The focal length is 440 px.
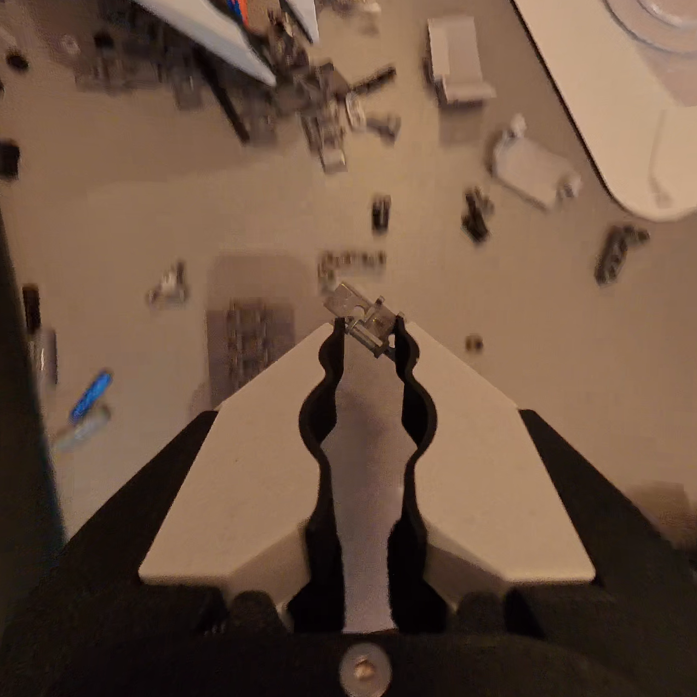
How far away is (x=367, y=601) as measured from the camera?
0.630 ft

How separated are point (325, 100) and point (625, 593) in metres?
0.226

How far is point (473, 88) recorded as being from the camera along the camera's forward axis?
0.693ft

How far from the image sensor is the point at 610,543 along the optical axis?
0.211 ft

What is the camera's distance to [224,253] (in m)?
0.211

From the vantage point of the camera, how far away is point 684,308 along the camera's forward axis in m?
0.212

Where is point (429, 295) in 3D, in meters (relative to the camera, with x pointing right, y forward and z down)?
(0.040, 0.211, -0.025)

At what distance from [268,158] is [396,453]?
152 millimetres

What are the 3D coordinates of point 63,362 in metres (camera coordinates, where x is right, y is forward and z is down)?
(-0.125, 0.202, 0.007)

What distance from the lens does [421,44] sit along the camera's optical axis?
226 millimetres

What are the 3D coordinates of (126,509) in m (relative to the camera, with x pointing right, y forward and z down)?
(-0.036, 0.073, 0.027)

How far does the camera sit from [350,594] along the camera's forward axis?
0.192 m

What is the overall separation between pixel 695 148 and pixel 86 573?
0.297 meters

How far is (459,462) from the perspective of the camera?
0.262ft

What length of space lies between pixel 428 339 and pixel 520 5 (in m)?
0.213

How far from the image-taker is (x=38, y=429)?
0.636ft
